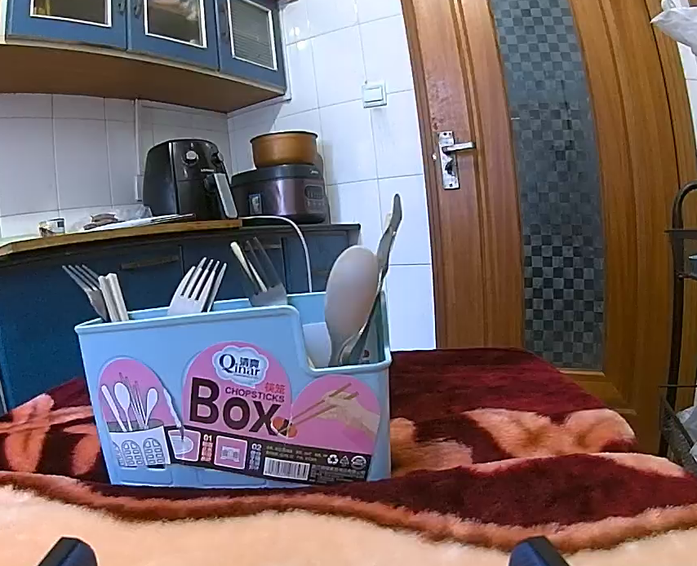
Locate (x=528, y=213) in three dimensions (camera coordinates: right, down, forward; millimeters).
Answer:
(528, -224, 1413)

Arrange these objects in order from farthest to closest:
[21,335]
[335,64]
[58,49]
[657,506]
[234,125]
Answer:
[234,125]
[335,64]
[58,49]
[21,335]
[657,506]

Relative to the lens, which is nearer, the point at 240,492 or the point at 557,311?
the point at 240,492

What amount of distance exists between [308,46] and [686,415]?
5.648ft

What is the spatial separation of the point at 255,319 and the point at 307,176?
139.7 cm

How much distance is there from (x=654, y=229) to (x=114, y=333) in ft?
4.72

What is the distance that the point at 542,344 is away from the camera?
143.0 cm

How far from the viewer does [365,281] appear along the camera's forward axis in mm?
270

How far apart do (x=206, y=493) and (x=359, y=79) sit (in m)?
1.65

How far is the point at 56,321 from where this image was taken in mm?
785

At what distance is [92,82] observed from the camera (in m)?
1.27

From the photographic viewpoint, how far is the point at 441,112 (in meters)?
1.46

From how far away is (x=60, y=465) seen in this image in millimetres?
321

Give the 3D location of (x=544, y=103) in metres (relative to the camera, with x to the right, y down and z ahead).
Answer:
(0.582, -0.561, 1.356)

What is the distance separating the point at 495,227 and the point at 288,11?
115.1cm

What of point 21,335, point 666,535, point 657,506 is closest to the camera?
point 666,535

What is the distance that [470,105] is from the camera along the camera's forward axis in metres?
1.43

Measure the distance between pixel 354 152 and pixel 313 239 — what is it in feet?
1.29

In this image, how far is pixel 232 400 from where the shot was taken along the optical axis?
0.27 metres

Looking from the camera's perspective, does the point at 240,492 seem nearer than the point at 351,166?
Yes

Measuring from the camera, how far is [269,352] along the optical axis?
266 millimetres

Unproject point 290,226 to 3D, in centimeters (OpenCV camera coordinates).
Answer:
(-15.8, -16.2, 140.5)

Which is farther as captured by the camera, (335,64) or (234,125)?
(234,125)
